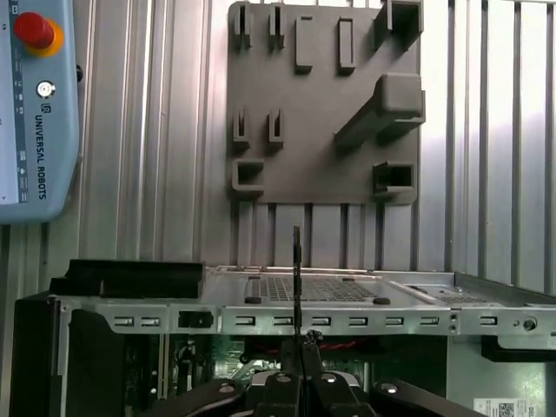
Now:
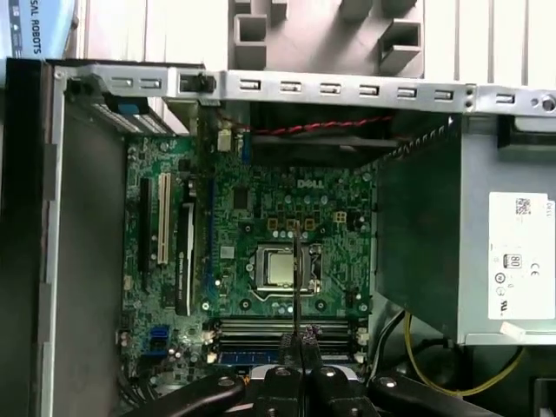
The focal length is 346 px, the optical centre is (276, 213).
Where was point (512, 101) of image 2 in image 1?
[494, 322]
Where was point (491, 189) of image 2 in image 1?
[475, 395]
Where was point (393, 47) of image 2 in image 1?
[387, 188]
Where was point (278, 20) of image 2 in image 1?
[275, 148]
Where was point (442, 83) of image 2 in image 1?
[428, 310]
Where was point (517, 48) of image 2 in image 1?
[508, 170]
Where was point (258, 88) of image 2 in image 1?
[253, 323]
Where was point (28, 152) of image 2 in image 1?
[34, 389]
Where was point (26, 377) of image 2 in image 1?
out of view
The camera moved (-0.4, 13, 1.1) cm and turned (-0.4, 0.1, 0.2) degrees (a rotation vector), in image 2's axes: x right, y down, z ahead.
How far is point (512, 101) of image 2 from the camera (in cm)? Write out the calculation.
Match in image 1: (494, 322)
Lens distortion: small
With the camera's turn undone = (494, 322) rotated by (0.4, -0.1, -0.2) degrees = (493, 318)
Parallax in y = 318 − 101 = 217 px
Pixels from centre = 318 − 213 = 105 px
Depth = (focal length × move down − pixels from centre × move ahead) / parallax = (346 × 13 − 105 × 1.1) / 217 = (4498 − 115.5) / 217 = 4382.5 / 217 = 20.2 cm
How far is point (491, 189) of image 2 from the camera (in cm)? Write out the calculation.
Match in image 1: (475, 395)
Lens distortion: small
With the camera's turn undone = (475, 395) rotated by (0.4, -0.1, -0.2) degrees = (474, 391)
Parallax in y = 391 − 189 = 202 px
Pixels from centre = 391 − 213 = 178 px
Depth = (focal length × move down − pixels from centre × move ahead) / parallax = (346 × 13 − 178 × 1.1) / 202 = (4498 − 195.8) / 202 = 4302.2 / 202 = 21.3 cm
